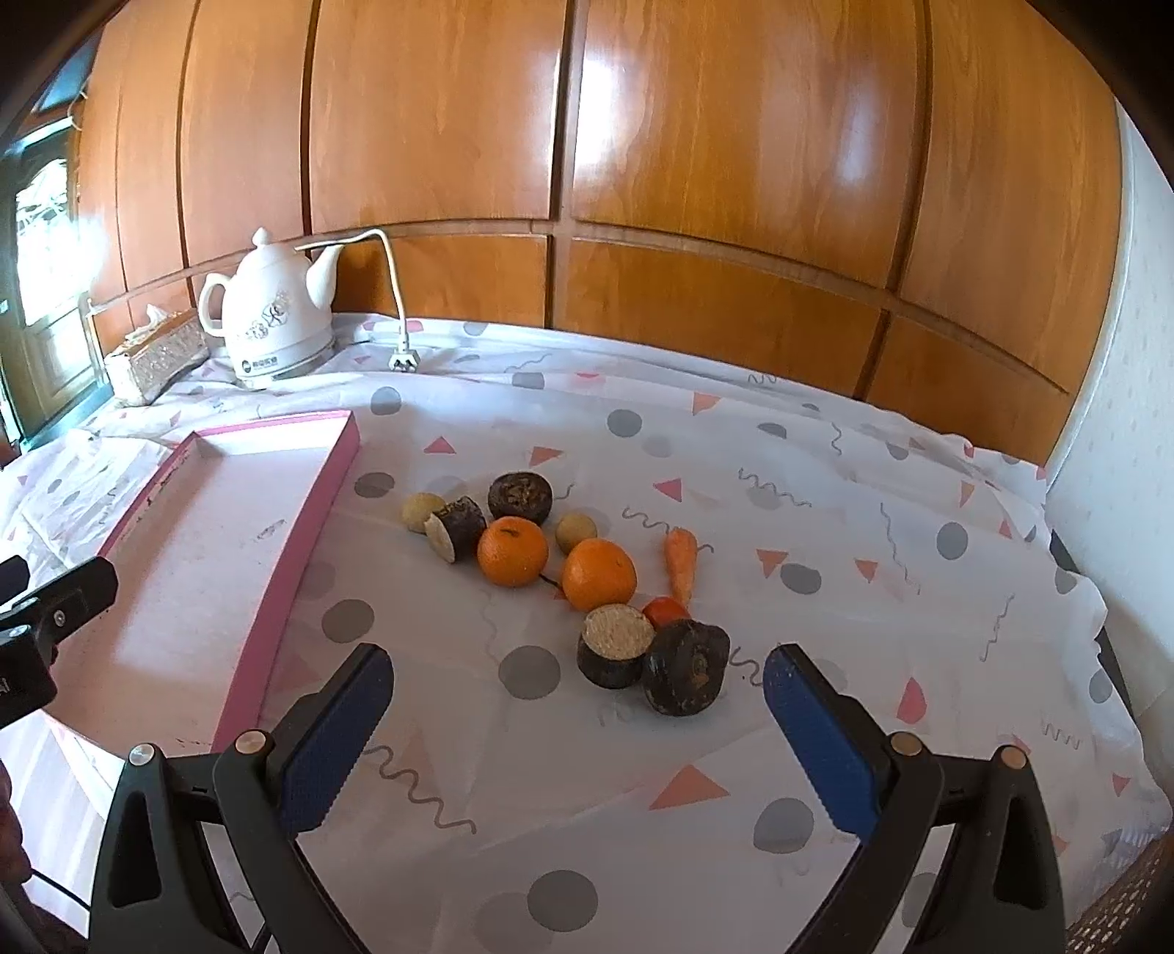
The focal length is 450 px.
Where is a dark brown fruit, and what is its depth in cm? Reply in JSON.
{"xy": [523, 494], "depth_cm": 28.1}
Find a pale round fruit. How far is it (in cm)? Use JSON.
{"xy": [577, 528], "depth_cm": 26.8}
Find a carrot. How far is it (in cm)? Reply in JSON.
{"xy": [679, 544], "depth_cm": 26.8}
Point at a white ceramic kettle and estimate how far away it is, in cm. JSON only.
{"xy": [275, 312], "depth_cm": 39.7}
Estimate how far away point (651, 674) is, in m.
0.182
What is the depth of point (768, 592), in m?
0.262
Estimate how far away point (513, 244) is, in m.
0.449
